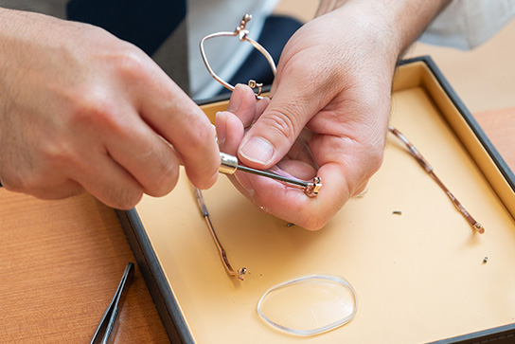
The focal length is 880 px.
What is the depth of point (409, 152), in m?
0.538
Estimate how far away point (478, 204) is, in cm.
50.9
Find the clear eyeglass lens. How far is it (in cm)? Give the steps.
Pixel: (309, 304)
Endpoints: (257, 310), (356, 299)
Size in pixels = √((356 − 257)² + (310 − 299)²) = 100 px
True size ≈ 5.2 cm
Depth = focal length × true size / size in pixels = 880 × 5.2 / 100 = 45.8 cm
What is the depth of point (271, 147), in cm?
47.0
